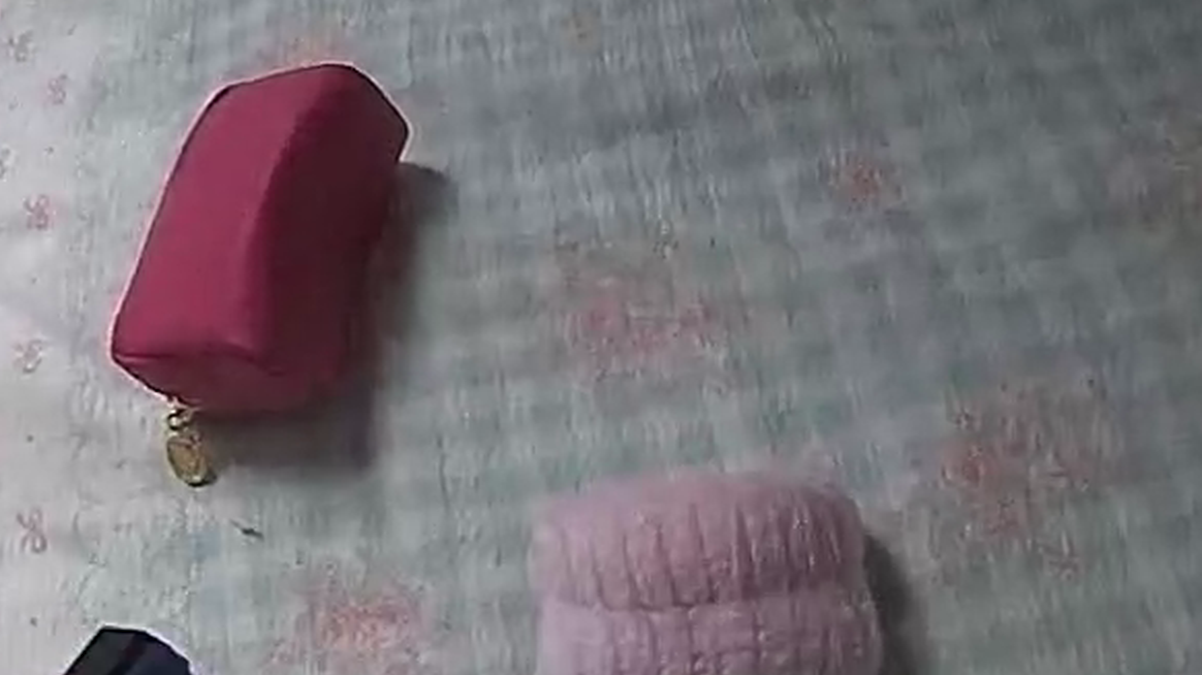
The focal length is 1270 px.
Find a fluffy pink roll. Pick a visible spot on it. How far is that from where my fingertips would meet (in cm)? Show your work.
Where the fingertips would meet: at (730, 635), depth ~ 12.9 cm
Fluffy pink roll: at (699, 587), depth ~ 26.7 cm
Forward = object depth - fingertip depth = 26.7 - 12.9 = 13.8 cm
Right of the fingertips ~ -0.6 cm
Down from the fingertips ~ 2.8 cm
Straight-line distance = sqrt(forward**2 + right**2 + down**2) = sqrt(13.8**2 + (-0.6)**2 + 2.8**2) = 14.1 cm
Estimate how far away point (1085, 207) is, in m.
0.348
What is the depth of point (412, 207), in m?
0.385
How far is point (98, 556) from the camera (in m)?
0.339
